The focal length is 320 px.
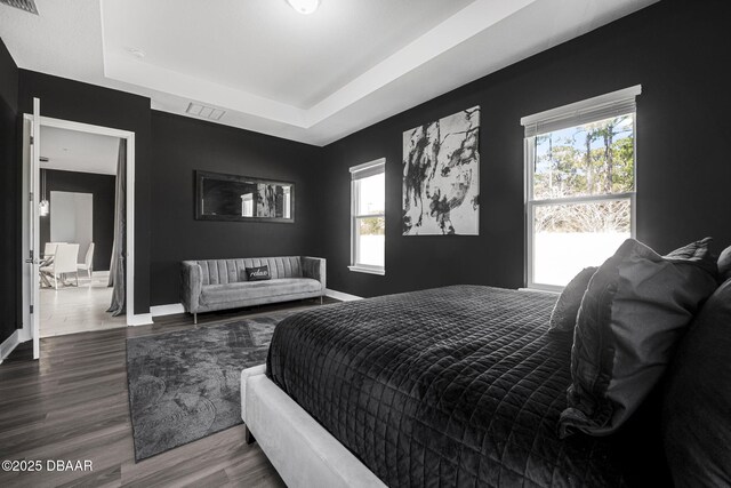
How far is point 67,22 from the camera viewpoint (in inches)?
105

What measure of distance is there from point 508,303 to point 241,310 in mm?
3970

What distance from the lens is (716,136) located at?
2170 millimetres

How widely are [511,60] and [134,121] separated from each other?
4.44 m

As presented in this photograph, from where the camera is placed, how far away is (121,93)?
155 inches

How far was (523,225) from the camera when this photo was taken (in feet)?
10.4

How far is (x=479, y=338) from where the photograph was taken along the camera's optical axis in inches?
51.1

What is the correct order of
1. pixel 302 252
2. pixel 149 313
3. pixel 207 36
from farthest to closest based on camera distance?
pixel 302 252, pixel 149 313, pixel 207 36

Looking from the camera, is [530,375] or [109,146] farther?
[109,146]

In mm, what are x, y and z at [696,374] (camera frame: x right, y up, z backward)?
(579, -228, -562)

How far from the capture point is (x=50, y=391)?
2.29 metres

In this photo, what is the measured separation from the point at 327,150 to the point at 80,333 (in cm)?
449

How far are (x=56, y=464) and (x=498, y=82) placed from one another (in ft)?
14.5

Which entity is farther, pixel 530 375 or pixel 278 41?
pixel 278 41

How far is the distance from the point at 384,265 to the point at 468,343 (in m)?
3.62

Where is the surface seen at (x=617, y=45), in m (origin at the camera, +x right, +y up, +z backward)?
(2.04, 1.61, -2.60)

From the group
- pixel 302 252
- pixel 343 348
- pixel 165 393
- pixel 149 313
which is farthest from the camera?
pixel 302 252

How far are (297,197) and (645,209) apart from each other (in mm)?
4902

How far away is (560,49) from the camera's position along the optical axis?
293 centimetres

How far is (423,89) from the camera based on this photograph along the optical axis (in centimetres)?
384

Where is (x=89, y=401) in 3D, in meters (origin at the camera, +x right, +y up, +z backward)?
(-1.85, -1.06, -2.15)

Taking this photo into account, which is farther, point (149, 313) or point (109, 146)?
point (109, 146)

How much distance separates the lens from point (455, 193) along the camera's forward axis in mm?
3777
